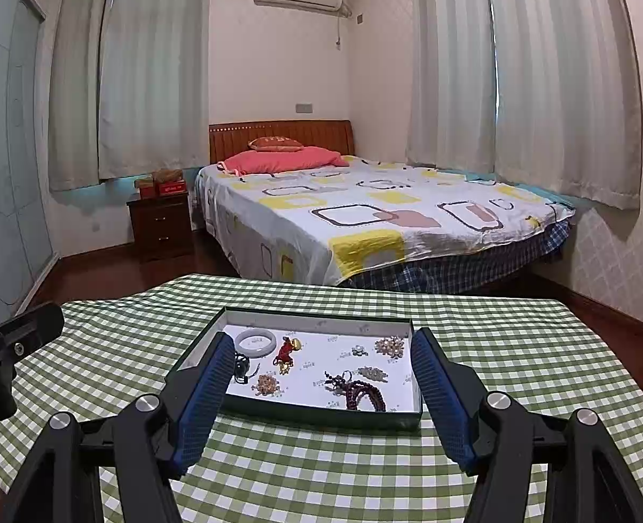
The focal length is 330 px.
- more distant of the surface at (527, 45) / the surface at (263, 481): the surface at (527, 45)
- more distant of the surface at (593, 219) / the surface at (185, 37): the surface at (185, 37)
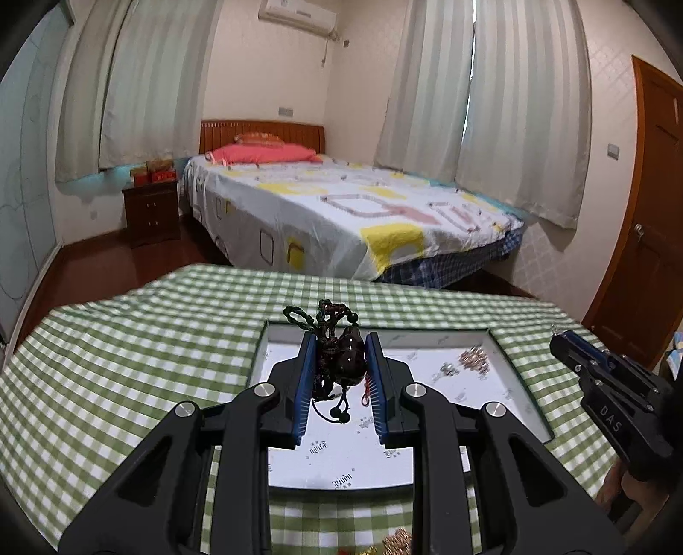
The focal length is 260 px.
- more distant of the surface at (258, 68) / the surface at (505, 444): the surface at (258, 68)
- more distant of the surface at (282, 205) / the surface at (355, 418): the surface at (282, 205)
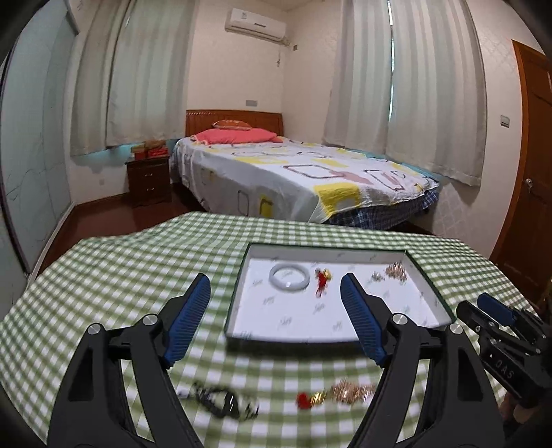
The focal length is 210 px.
- more distant of the surface at (427, 308) / the surface at (361, 102): the surface at (361, 102)
- more distant of the surface at (180, 286) / the surface at (362, 58): the surface at (362, 58)
